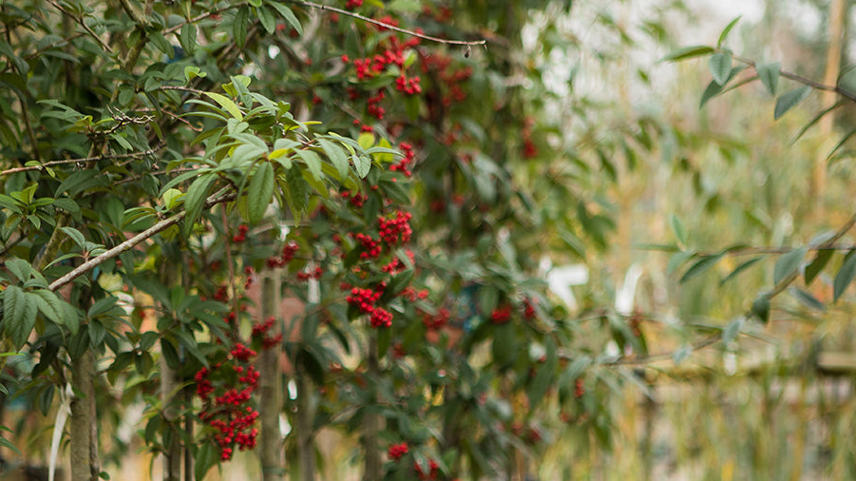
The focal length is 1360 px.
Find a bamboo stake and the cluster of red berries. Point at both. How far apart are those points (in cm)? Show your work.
Bamboo stake: pixel (834, 28), depth ≈ 355.0 cm
Cluster of red berries: pixel (229, 400), depth ≈ 172.3 cm
Gap in the image plane ≈ 151.2 cm
Depth gap = 355.0 − 172.3 = 182.7 cm
Distance = √(gap in the image plane² + depth gap²) = √(151.2² + 182.7²) = 237.2 cm
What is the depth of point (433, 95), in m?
2.385
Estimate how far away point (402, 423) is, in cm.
209.8
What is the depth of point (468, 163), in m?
2.355
